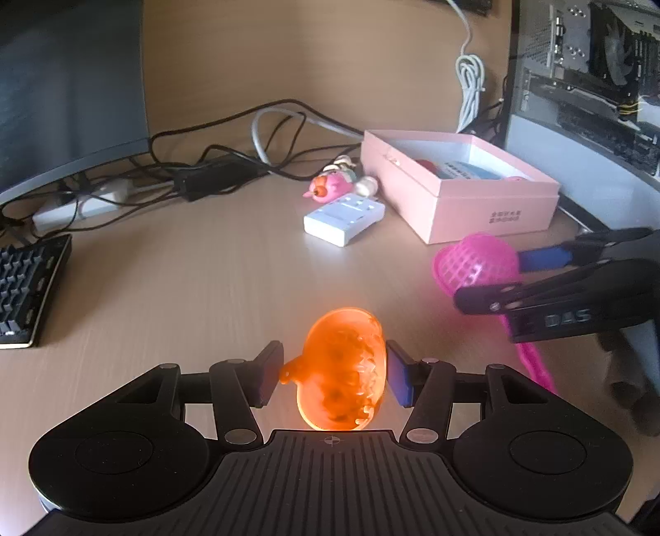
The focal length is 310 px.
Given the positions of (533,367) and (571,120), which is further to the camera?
(571,120)

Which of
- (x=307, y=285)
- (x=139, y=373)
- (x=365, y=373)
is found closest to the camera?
(x=365, y=373)

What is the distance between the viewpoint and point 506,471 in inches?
1.78

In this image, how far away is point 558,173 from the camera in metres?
0.347

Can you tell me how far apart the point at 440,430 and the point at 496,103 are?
600mm

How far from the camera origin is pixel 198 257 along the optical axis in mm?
274

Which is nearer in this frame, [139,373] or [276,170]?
[139,373]

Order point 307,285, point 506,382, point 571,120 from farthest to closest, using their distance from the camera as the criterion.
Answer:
point 571,120 > point 307,285 > point 506,382

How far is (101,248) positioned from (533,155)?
2.018 feet

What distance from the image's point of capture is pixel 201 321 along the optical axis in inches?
8.39

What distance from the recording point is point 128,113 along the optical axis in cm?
24.4

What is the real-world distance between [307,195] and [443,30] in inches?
15.24

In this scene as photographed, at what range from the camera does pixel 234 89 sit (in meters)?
0.377

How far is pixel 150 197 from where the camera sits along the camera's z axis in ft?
1.245

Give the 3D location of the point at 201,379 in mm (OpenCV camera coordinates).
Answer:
(-41, 34, 89)

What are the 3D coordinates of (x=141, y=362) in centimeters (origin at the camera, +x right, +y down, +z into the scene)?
(-13.2, 6.2, 17.9)

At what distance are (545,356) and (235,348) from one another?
225 millimetres

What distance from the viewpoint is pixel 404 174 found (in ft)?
1.020

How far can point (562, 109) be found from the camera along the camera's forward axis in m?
0.303

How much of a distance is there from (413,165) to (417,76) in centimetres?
26.3

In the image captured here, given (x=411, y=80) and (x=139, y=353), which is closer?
(x=139, y=353)

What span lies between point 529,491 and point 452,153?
1.612ft

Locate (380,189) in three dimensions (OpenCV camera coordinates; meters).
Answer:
(0.061, -0.106, 0.379)
